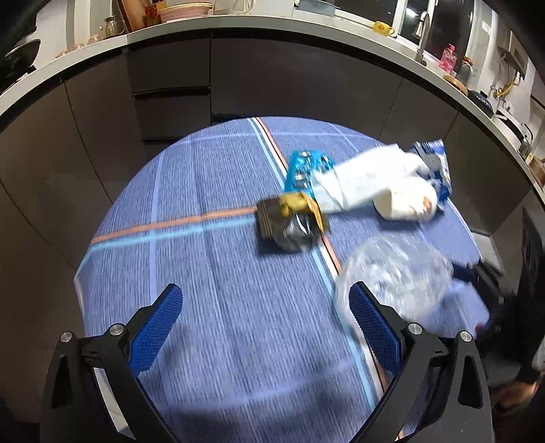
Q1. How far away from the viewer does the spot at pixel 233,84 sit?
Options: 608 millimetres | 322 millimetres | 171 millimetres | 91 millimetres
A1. 608 millimetres

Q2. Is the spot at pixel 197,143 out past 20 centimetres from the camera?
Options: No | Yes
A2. Yes

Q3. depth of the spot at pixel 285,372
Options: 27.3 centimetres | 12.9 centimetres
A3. 12.9 centimetres

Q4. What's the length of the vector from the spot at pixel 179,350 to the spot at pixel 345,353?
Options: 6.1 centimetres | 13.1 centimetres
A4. 13.1 centimetres

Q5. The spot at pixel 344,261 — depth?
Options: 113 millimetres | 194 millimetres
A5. 194 millimetres

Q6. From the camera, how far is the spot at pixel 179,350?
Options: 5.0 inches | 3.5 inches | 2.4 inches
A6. 5.0 inches

